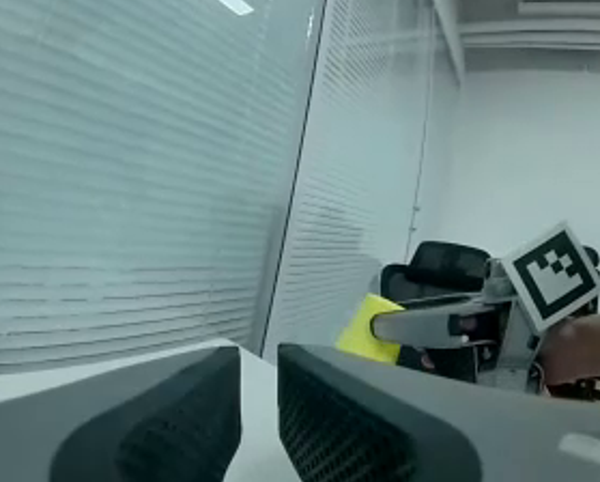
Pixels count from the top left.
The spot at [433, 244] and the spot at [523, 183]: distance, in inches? 66.7 in
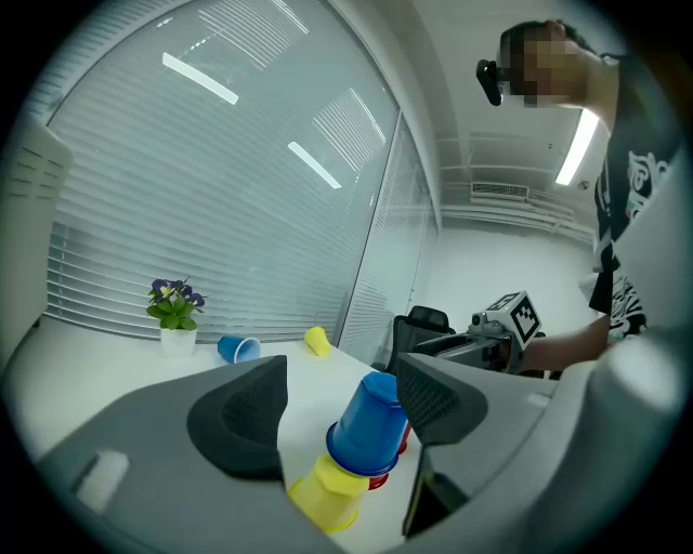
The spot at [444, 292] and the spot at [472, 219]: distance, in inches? 51.9 in
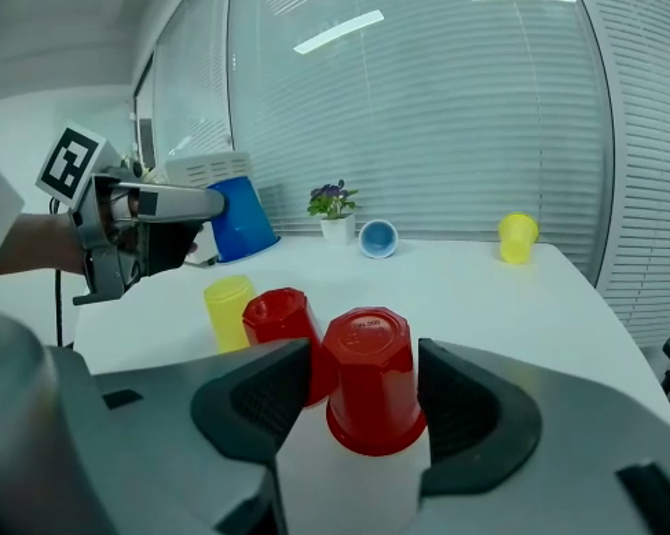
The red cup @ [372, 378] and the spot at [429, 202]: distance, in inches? 17.0 in
